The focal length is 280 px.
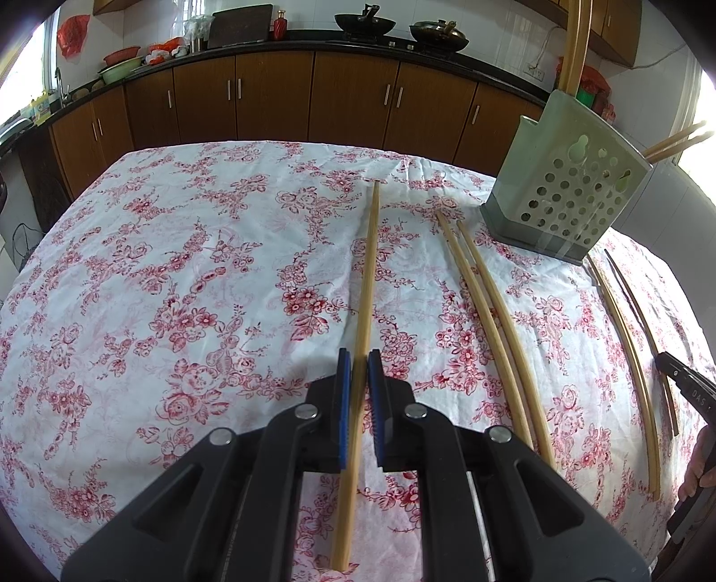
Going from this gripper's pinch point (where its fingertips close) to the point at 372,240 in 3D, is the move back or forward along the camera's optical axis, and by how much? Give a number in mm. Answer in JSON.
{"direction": "forward", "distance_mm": 56}

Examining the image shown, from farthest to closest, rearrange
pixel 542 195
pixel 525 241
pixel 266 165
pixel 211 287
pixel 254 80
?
pixel 254 80, pixel 266 165, pixel 525 241, pixel 542 195, pixel 211 287

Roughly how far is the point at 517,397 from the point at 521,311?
7.0cm

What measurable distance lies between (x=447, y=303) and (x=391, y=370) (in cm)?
6.0

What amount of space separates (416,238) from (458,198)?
0.095m

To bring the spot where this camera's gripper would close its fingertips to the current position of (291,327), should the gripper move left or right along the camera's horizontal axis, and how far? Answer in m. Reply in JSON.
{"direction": "left", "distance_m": 0.033}

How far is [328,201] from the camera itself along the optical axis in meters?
0.213

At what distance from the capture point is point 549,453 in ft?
0.330

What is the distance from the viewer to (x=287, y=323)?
0.456 feet

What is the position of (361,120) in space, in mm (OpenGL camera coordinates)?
(23, 816, -1127)

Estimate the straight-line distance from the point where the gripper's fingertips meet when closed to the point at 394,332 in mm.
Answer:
28

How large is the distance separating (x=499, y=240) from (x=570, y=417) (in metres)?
0.157

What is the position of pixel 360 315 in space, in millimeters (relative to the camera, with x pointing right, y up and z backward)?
(2, -12, -147)

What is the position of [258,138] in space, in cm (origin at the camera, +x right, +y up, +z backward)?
(-49.8, 78.6, -118.2)

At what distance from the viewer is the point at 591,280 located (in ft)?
0.697

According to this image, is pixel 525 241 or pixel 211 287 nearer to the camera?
pixel 211 287

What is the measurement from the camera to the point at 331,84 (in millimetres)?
982

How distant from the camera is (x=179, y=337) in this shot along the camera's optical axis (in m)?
0.122

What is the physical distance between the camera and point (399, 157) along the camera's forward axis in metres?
0.290

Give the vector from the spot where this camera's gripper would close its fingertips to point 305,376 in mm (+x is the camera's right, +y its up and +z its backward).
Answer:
(-23, -4, 7)

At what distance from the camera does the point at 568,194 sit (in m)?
0.166

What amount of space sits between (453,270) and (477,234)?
6.0 centimetres

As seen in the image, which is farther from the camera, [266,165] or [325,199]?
[266,165]

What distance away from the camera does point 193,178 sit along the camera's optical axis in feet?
0.716

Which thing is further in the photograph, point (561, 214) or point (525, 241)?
point (525, 241)

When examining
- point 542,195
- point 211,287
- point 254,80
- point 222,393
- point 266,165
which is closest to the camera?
point 222,393

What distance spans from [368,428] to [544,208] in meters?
0.214
